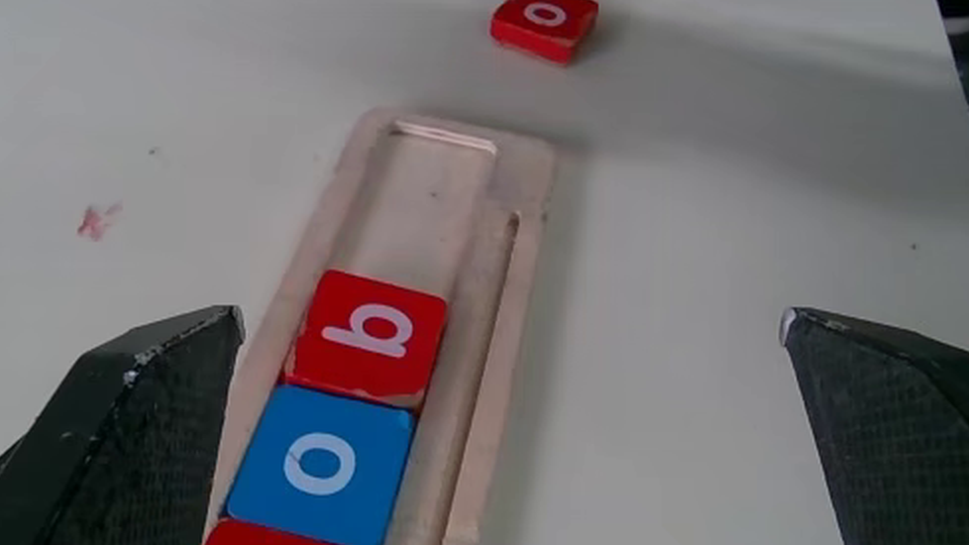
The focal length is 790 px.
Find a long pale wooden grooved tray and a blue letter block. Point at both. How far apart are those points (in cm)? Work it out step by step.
Long pale wooden grooved tray: at (432, 205), depth ≈ 21.0 cm
Blue letter block: at (323, 466), depth ≈ 15.8 cm
Gap across the image ≈ 6.2 cm
Depth gap = 21.0 - 15.8 = 5.2 cm
Straight-line distance = sqrt(gap across the image^2 + depth gap^2) = sqrt(6.2^2 + 5.2^2) = 8.1 cm
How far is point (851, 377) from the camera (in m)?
0.086
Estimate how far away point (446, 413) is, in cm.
17.2
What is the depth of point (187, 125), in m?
0.219
